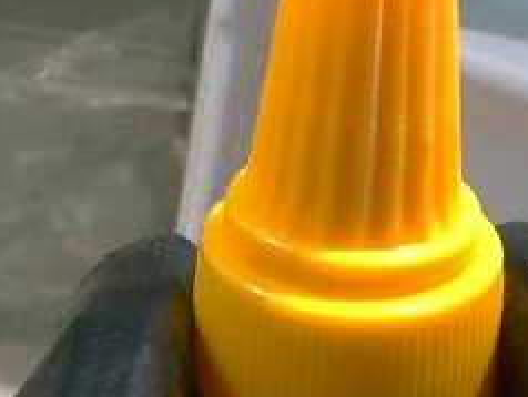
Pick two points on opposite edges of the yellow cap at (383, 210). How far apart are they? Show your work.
Physical size ≈ 2.3 cm
Edges: (214, 210), (480, 210)
Size in the image = 480 − 214 = 266 px
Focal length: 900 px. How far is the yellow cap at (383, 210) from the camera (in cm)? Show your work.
Depth = focal length × physical size / size in the image = 900 × 2.3 / 266 = 7.8 cm
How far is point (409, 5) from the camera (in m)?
0.067
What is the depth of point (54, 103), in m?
0.585
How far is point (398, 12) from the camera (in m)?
0.067
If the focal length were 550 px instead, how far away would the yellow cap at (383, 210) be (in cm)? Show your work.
Depth = focal length × physical size / size in the image = 550 × 2.3 / 266 = 4.8 cm
